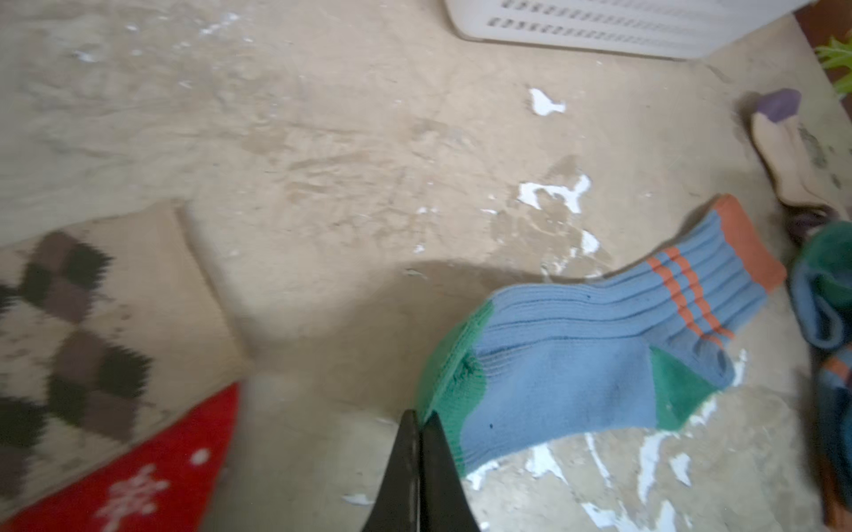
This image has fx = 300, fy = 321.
The distance separating the white basket at pixel (670, 28) from the fingertips is 30.9 cm.
